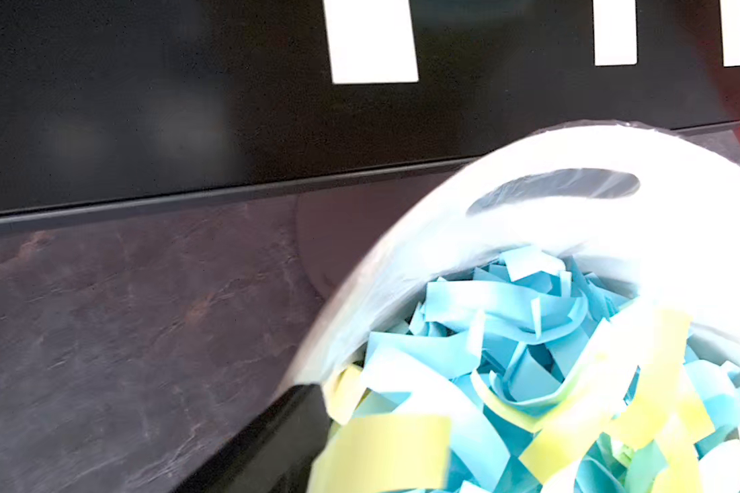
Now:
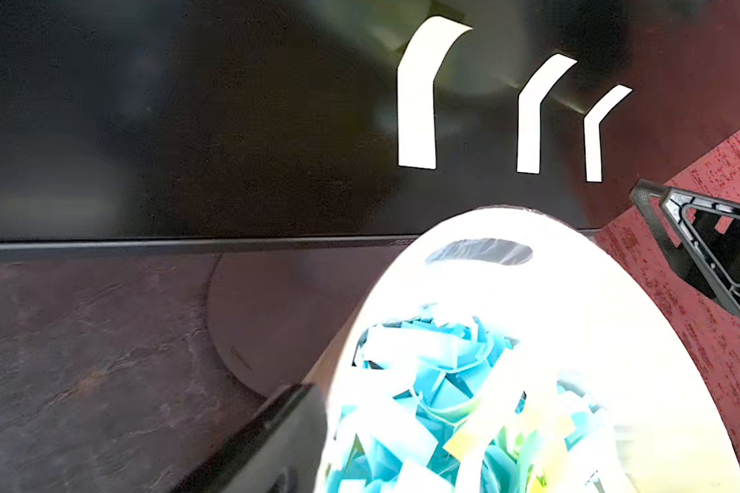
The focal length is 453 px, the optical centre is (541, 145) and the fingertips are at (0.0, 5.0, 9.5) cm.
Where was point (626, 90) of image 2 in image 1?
out of view
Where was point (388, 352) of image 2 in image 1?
[456, 311]
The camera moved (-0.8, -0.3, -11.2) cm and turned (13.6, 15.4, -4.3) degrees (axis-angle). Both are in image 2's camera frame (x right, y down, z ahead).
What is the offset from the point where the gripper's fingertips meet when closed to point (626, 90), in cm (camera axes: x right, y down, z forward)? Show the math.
In image 1: out of view, so can't triangulate
Estimated depth ≈ 31.9 cm
Right of the camera ≈ 6.0 cm
Down from the camera ≈ -3.7 cm
From the fingertips = (right, down, depth) - fingertips = (6.0, -3.7, 31.9) - (0.0, 5.0, 9.5) = (6.0, -8.7, 22.4) cm
Between the fingers? no
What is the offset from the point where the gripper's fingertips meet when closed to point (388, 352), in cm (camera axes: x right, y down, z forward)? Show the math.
In image 1: (456, 311)
Lens distortion: small
With the camera's turn undone = (456, 311) rotated by (-13.6, -15.4, 4.3) degrees = (276, 461)
Parallax in x = 276 - 388 = -112 px
Pixels from centre = 276 - 541 = -265 px
Depth = (focal length · move right - pixels from centre · move ahead) / parallax = (453 · (-0.8) - (-265) · (-11.2)) / (-112) = (-362.4 - 2968) / (-112) = -3330.4 / (-112) = 29.7 cm
Right of the camera ≈ -10.1 cm
Down from the camera ≈ 12.7 cm
From the fingertips = (right, down, depth) - fingertips = (-10.1, 12.7, 29.7) - (0.0, 5.0, 9.5) = (-10.1, 7.7, 20.2) cm
Between the fingers? no
